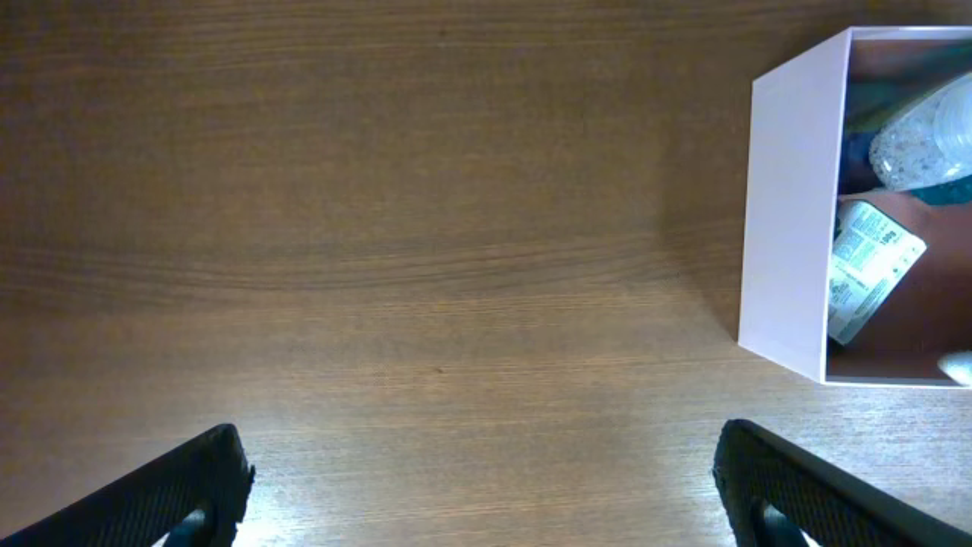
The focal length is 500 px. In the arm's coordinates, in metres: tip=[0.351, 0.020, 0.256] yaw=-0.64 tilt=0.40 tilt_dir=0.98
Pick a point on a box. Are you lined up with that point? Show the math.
Box: pixel (919, 325)
Where the gripper would land: (495, 298)
Offset right in the image: about 0.310 m
Offset up in the image: about -0.017 m
Image right, in the arm's axes = (cos(yaw), sin(yaw)) = (cos(-0.64), sin(-0.64)) = (0.802, -0.597)
Image up, in the arm's axes = (-sin(yaw), cos(yaw)) = (0.597, 0.802)
Move = offset right * image right + offset up * image up = 0.310 * (0.802, -0.597) + (-0.017) * (0.597, 0.802) = (0.238, -0.199) m
New position = tip + move = (0.351, 0.020) + (0.238, -0.199) = (0.589, -0.179) m
Distance to move = sqrt(0.238^2 + (-0.199)^2) = 0.310 m
Lined up (within 0.02 m)? 0.310 >= 0.02, so no
